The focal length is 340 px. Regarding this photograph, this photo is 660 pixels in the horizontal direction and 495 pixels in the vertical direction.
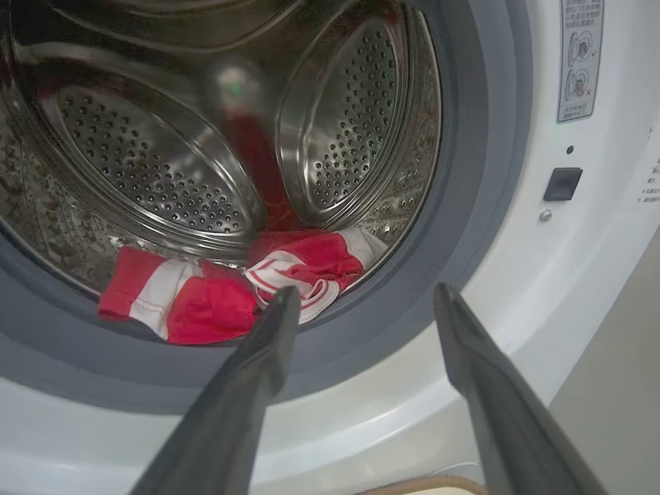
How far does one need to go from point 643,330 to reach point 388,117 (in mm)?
783

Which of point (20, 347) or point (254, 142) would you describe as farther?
point (254, 142)

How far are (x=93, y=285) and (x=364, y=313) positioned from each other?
204 mm

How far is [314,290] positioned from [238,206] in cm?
27.0

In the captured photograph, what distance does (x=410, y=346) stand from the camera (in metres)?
0.260

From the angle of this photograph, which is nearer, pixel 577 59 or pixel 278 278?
pixel 577 59

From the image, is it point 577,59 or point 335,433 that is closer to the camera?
point 577,59

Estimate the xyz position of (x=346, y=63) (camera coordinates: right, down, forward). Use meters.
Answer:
(0.021, -0.230, 0.413)

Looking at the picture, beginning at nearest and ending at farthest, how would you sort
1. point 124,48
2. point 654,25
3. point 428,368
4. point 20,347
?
point 654,25
point 20,347
point 428,368
point 124,48

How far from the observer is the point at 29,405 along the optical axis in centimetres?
20.9

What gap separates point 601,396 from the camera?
0.571 metres

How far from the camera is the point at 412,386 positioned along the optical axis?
0.283 metres

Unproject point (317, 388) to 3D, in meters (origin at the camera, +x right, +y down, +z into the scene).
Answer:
(-0.009, 0.108, 0.262)

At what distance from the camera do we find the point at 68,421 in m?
0.223

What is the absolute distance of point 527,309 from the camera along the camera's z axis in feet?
0.819

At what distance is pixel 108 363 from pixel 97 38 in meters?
0.349

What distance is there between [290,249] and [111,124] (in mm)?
285

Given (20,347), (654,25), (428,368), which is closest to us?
(654,25)

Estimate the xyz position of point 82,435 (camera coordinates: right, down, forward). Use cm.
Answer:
(-16.1, 12.3, 23.2)

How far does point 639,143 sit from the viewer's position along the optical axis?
0.579 feet

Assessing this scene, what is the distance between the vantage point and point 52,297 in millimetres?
230

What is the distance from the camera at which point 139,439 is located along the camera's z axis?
0.813 feet

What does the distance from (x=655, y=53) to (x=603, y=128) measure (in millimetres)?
44
